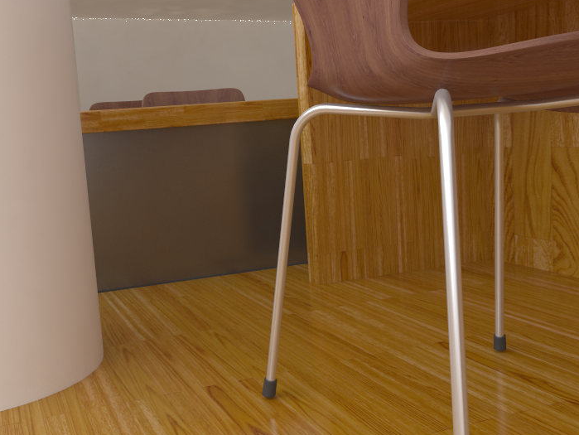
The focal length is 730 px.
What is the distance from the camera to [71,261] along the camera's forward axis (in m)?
1.04

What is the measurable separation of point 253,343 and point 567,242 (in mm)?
731

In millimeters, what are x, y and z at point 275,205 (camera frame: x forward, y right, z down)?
(1809, -35, -28)

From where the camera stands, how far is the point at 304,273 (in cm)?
173

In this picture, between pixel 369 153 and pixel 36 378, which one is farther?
pixel 369 153

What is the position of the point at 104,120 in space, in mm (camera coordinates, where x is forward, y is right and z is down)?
(1616, -412, -217)

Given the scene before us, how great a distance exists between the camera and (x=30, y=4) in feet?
3.17

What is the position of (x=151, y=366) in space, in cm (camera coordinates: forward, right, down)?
(110, -21, 23)

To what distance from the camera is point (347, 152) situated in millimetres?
1593

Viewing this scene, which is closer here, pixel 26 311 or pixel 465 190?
pixel 26 311

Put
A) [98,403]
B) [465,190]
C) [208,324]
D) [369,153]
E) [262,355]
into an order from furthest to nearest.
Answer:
[465,190] → [369,153] → [208,324] → [262,355] → [98,403]

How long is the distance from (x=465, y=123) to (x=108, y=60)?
11287 mm

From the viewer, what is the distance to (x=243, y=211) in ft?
5.83

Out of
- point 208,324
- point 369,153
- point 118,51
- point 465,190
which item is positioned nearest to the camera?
point 208,324

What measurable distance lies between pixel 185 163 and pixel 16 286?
79 cm

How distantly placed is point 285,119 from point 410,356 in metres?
0.86

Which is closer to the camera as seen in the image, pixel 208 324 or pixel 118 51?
pixel 208 324

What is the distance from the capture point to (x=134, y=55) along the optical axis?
40.5 ft

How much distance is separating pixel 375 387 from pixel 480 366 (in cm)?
16

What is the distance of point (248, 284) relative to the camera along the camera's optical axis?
5.38 ft

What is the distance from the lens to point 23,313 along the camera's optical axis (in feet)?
3.16

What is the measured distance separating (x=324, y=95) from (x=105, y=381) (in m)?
0.79

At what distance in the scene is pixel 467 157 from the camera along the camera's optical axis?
172 centimetres
